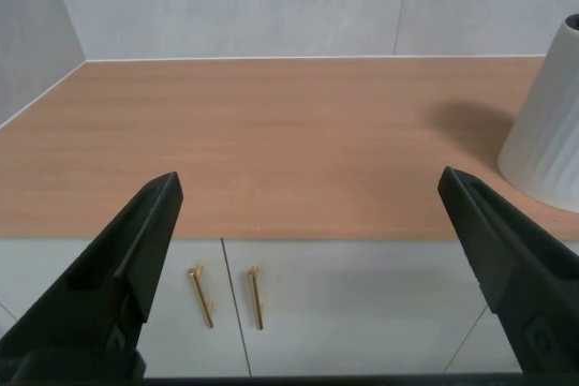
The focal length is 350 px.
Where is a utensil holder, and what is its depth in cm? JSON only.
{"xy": [577, 113], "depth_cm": 38.4}
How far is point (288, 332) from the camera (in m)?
0.644
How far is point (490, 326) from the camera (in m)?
0.633
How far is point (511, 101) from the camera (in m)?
0.697
